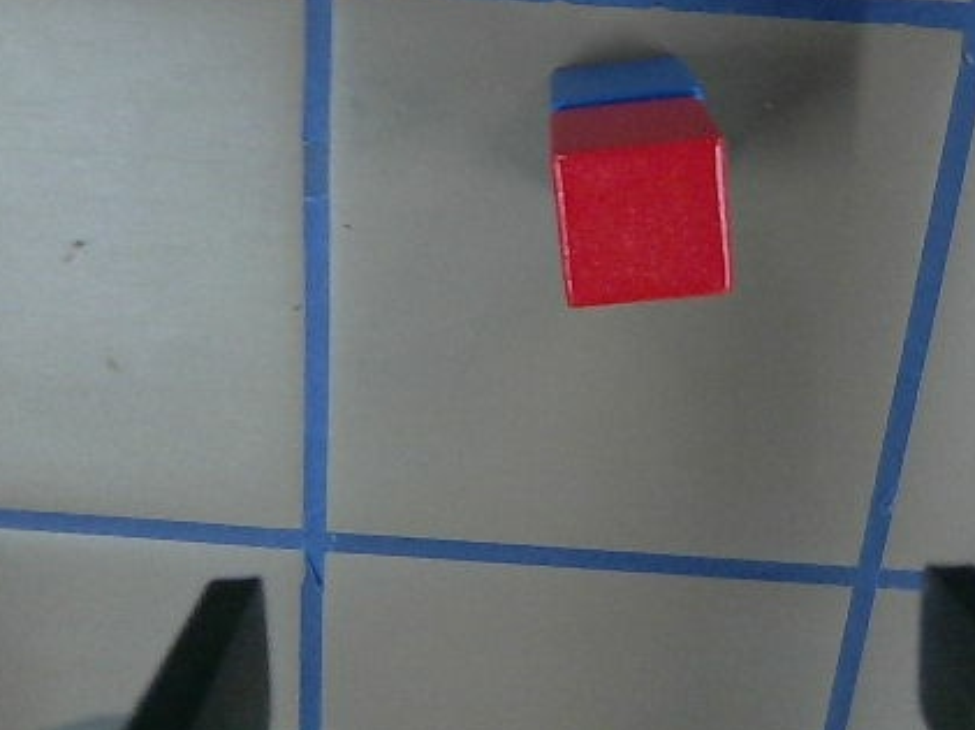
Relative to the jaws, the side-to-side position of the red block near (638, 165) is one inch right.
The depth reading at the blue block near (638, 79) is fourteen inches.
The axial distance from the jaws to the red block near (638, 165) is six inches.
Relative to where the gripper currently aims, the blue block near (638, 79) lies one inch right and three inches up.
